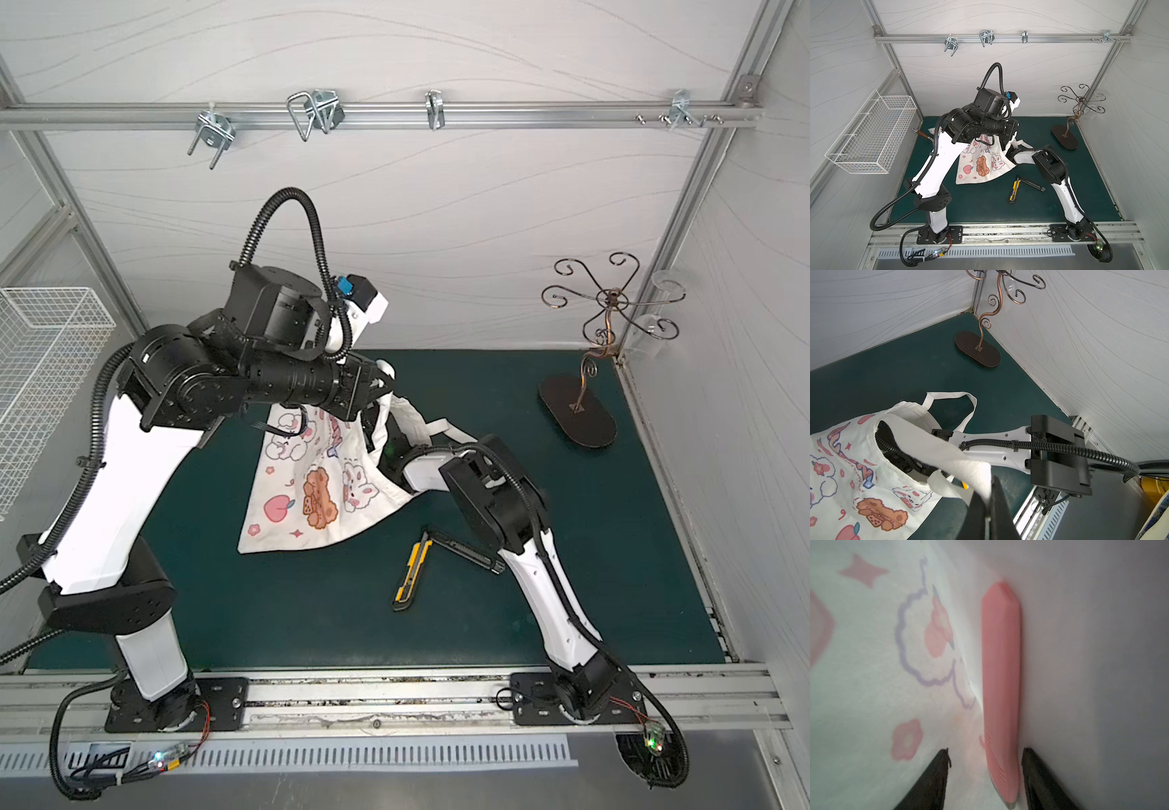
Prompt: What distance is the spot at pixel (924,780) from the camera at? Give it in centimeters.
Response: ~6.6 cm.

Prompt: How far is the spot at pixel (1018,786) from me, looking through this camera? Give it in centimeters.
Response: ~10.7 cm.

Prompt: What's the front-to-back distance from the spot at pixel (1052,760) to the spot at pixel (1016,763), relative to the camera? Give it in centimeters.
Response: ~2.5 cm.

